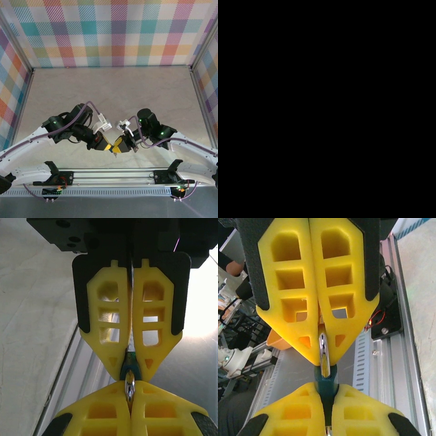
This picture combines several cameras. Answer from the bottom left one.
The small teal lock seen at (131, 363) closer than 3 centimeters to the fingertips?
yes
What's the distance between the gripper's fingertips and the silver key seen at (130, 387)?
13 millimeters
